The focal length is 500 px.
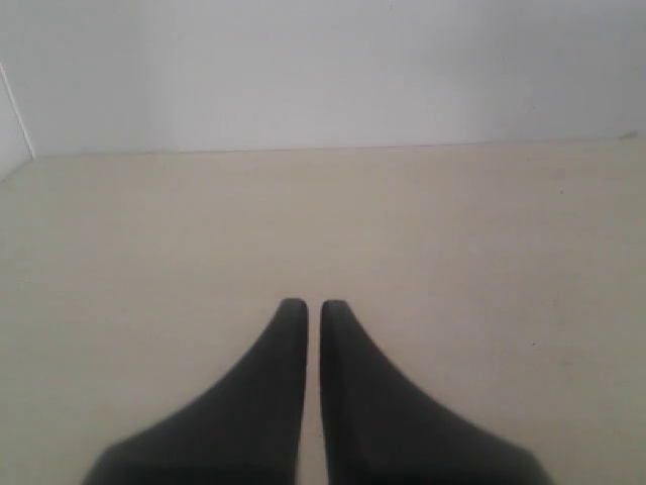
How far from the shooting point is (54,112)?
2.071ft

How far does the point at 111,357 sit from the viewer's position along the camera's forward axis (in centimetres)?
35.9

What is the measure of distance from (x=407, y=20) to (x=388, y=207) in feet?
0.680

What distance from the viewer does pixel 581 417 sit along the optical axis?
0.965 feet

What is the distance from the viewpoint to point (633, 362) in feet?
1.069

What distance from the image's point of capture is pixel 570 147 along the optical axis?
23.92 inches

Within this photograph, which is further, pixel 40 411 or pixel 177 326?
pixel 177 326

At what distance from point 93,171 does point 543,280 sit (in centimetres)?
53.3

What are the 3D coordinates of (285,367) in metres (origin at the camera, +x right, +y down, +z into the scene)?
(-0.006, 0.025, 0.083)

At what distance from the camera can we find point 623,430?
0.285 m

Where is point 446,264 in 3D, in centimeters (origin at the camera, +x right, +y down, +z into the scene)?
(10.7, 3.8, 42.5)

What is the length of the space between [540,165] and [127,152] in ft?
1.686

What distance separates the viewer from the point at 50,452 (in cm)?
29.7

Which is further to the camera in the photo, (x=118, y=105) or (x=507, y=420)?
(x=118, y=105)

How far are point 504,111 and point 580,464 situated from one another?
425 millimetres

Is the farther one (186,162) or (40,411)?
(186,162)

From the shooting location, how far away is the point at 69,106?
0.625 metres

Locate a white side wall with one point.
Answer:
(11, 132)
